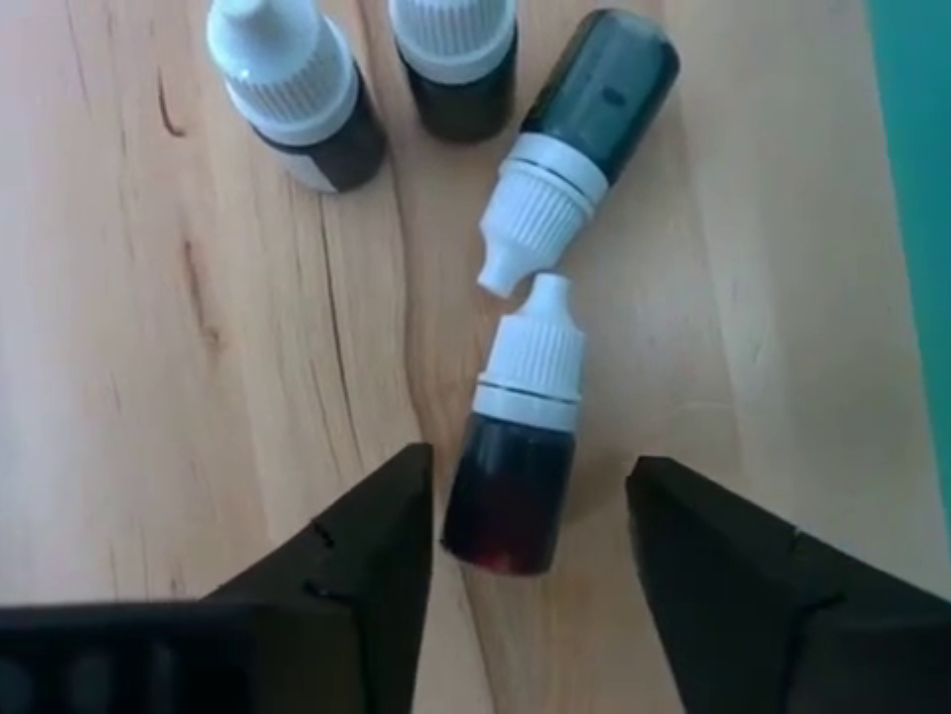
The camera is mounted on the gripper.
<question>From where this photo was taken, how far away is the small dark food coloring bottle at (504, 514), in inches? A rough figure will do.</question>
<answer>4 inches</answer>
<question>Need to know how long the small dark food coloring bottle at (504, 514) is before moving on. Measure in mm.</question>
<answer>48 millimetres</answer>
